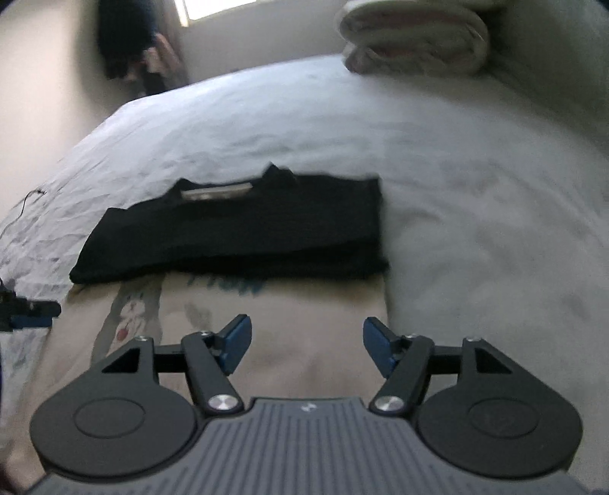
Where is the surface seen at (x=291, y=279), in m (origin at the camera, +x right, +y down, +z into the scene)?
(-0.013, 0.022, 0.239)

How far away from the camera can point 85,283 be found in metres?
0.280

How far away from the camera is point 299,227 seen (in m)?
0.266

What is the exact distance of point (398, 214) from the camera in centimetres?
28.4

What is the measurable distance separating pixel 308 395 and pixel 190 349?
0.374 ft

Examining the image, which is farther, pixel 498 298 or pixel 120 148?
pixel 120 148

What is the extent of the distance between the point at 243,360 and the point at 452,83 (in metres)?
0.812

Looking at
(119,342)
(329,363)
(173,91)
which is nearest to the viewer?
(329,363)

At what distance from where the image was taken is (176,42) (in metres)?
1.838

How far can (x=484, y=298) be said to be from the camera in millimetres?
198

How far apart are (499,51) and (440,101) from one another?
1.602 ft

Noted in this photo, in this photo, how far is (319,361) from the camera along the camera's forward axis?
0.606ft

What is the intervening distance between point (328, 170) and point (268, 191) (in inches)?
3.45

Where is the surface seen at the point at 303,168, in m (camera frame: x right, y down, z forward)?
(-0.004, -0.115, 0.376)

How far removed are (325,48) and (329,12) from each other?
13.20 inches

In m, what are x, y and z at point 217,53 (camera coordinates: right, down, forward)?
(-0.786, -1.762, 1.965)

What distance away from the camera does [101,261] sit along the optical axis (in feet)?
0.961

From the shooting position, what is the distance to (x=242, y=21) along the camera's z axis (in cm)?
174.5

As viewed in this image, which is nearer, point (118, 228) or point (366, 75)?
point (118, 228)

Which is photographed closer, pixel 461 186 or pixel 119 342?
pixel 119 342

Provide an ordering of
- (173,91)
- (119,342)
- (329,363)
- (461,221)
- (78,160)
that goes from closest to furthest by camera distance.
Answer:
1. (329,363)
2. (119,342)
3. (461,221)
4. (78,160)
5. (173,91)

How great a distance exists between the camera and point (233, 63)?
2027mm

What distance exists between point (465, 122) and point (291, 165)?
13.02 inches
